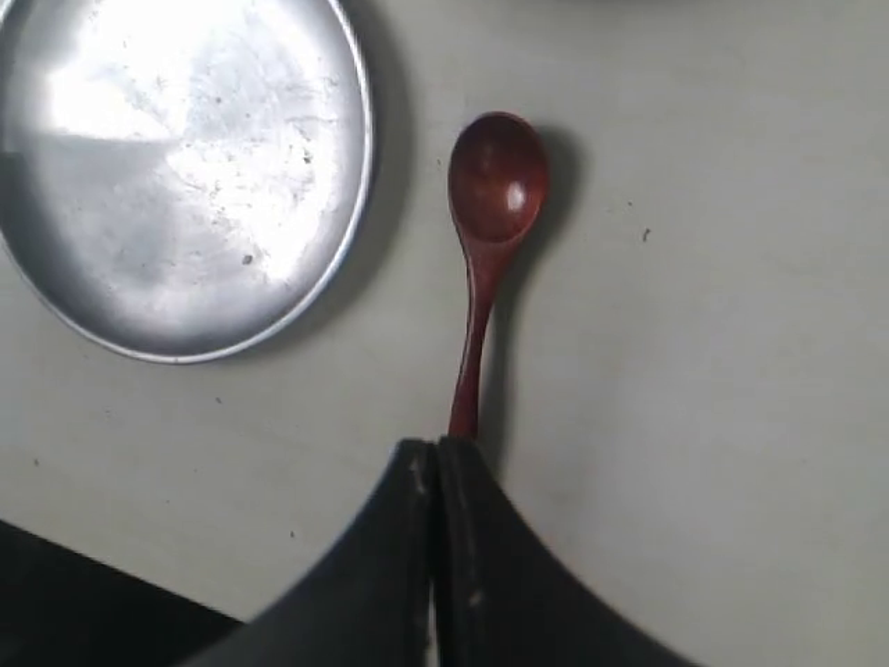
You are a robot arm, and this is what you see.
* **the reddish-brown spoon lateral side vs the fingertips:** right
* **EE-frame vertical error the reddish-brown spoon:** up: 1.0 in
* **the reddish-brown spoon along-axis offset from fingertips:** 6.4 in
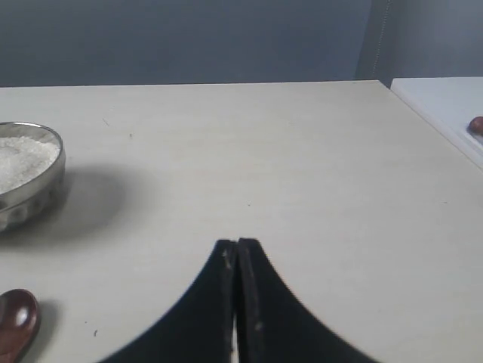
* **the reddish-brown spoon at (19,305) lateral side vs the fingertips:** left
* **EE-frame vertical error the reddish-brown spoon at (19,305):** down: 4.9 in
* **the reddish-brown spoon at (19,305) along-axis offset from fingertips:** 5.0 in
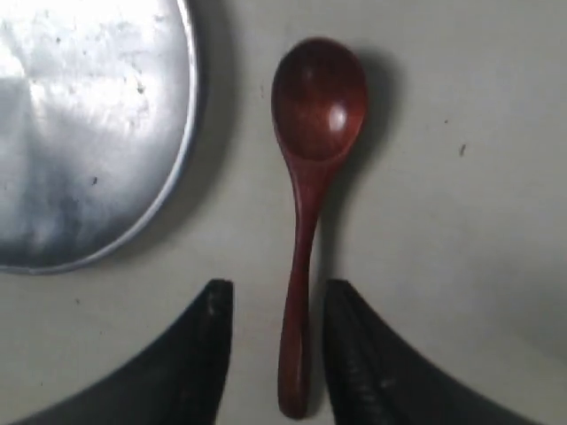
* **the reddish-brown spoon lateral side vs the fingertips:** right
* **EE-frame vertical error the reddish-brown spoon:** up: 1.8 in
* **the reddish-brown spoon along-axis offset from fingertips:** 3.0 in
